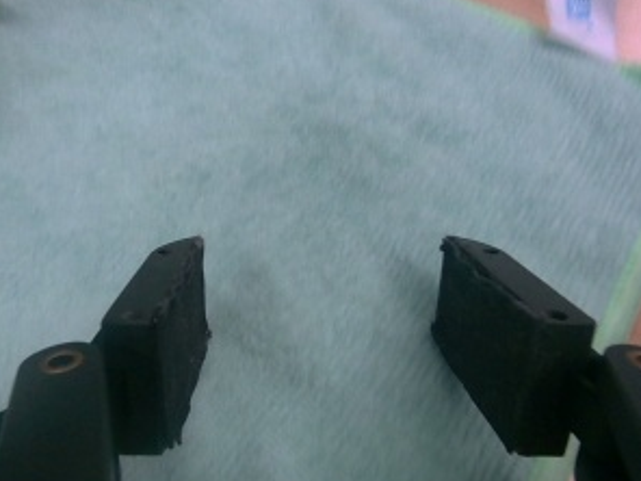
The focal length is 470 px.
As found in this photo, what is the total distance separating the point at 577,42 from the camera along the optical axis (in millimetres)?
165

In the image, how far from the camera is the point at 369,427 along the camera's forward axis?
3.92 inches

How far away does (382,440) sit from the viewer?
0.323 feet

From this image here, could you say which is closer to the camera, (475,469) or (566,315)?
(566,315)

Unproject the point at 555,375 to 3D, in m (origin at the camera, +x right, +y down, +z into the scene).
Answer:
(0.033, 0.019, 0.068)

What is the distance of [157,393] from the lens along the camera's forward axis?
66 mm

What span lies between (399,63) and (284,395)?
4.43 inches

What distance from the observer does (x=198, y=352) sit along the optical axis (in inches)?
3.45

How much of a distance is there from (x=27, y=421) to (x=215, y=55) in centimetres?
13.7

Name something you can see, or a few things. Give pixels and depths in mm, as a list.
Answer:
- white label [581, 7]: 175 mm
- cloth [258, 148]: 138 mm

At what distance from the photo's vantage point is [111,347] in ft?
0.21

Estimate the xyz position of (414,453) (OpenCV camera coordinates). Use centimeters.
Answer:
(1.9, 4.4, 9.7)

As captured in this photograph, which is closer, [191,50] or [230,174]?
[230,174]

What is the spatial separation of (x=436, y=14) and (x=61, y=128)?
0.440 feet

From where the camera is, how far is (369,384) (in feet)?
0.34

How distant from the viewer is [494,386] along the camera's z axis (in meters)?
0.08

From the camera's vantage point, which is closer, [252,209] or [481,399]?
[481,399]

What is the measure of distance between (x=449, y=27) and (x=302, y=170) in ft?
0.27
